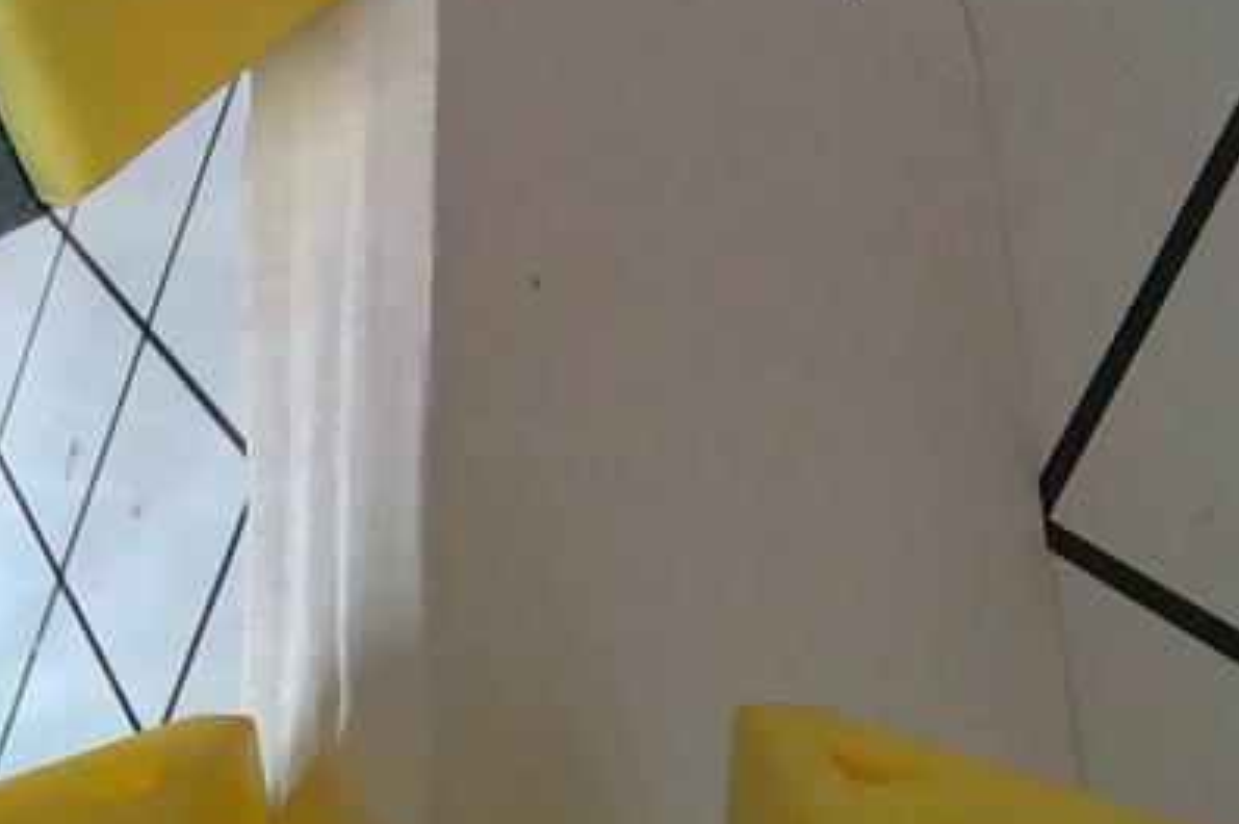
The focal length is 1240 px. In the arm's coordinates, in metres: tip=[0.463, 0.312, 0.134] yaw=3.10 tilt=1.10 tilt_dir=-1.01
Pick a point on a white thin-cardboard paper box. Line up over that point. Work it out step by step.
White thin-cardboard paper box: pixel (641, 438)
Spot straight below the gripper: (491, 773)
Offset right in the picture: about -0.002 m
Offset up in the picture: about 0.030 m
Picture right, in the arm's axes = (cos(yaw), sin(yaw)) = (cos(3.10), sin(3.10)) = (-0.999, 0.042)
Picture up, in the arm's axes = (-sin(yaw), cos(yaw)) = (-0.042, -0.999)
Move = offset right * picture right + offset up * picture up = -0.002 * (-0.999, 0.042) + 0.030 * (-0.042, -0.999) = (0.001, -0.030) m
Target = tip + move = (0.463, 0.312) + (0.001, -0.030) = (0.464, 0.282) m
Length of the move = sqrt(0.001^2 + (-0.030)^2) = 0.030 m
Lined up to begin with (within 0.02 m)? 0.030 >= 0.02, so no
